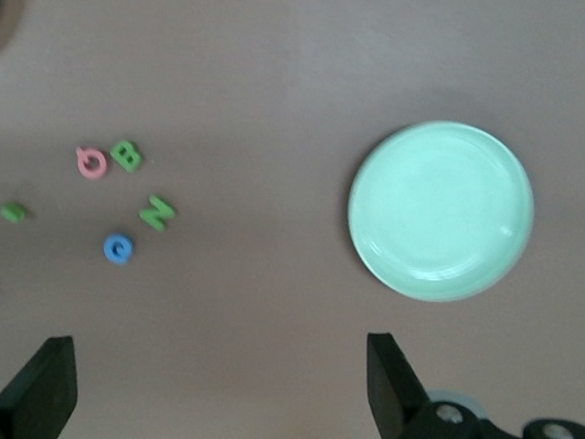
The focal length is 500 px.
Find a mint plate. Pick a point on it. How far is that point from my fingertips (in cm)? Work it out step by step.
Where the fingertips would meet: pixel (221, 343), depth ~ 16.4 cm
Mint plate: pixel (442, 211), depth ~ 56.0 cm
Ahead = object depth - fingertip depth = 56.0 - 16.4 = 39.6 cm
Right of the fingertips ~ 22.4 cm
Down from the fingertips ~ -0.5 cm
Straight-line distance = sqrt(ahead**2 + right**2 + down**2) = sqrt(39.6**2 + 22.4**2 + (-0.5)**2) = 45.5 cm
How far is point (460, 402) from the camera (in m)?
0.592
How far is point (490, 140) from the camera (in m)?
0.530
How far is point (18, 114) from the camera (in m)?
0.554
